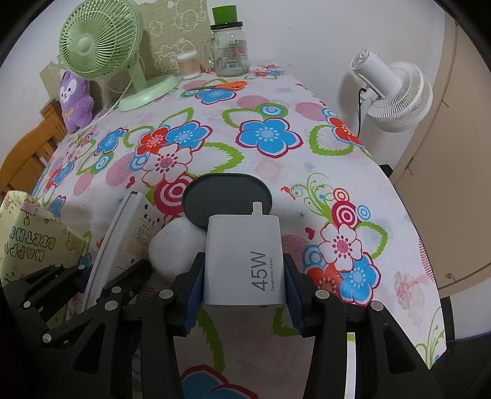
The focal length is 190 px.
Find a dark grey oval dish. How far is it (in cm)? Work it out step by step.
Pixel: (227, 199)
Opposite edges: (183, 208), (266, 186)
Apparent size = sqrt((266 - 183)^2 + (208 - 186)^2) = 86 px
True size ≈ 7.4 cm
Distance from the camera = focal length * true size / apparent size = 190 * 7.4 / 86 = 16.3 cm
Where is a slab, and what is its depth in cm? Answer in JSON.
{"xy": [122, 233], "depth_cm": 11.8}
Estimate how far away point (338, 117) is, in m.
0.662
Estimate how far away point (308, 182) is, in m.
0.181
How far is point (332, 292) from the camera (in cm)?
12.5
